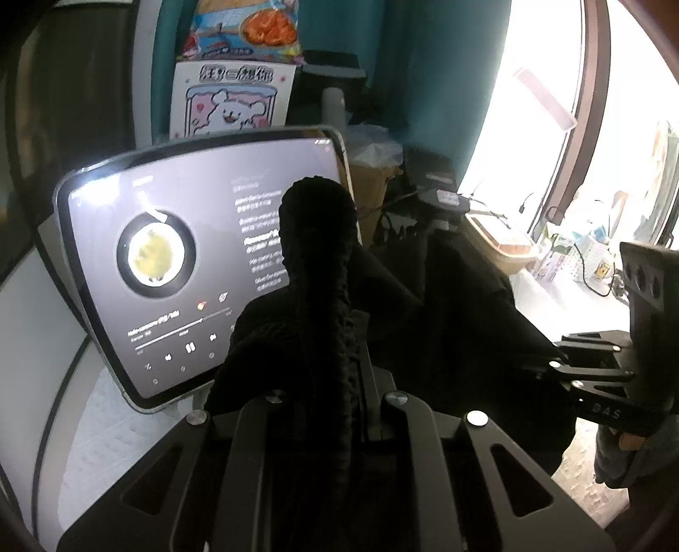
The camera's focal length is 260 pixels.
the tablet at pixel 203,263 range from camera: 163 millimeters.
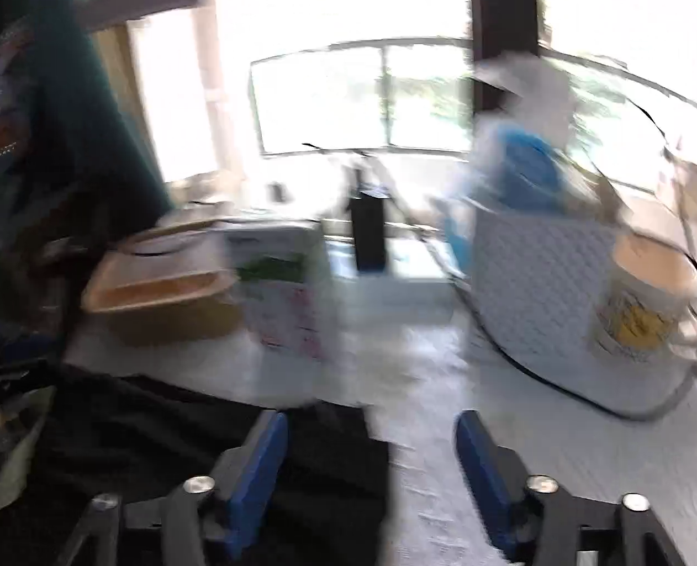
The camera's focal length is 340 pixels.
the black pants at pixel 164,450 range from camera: 166 millimeters.
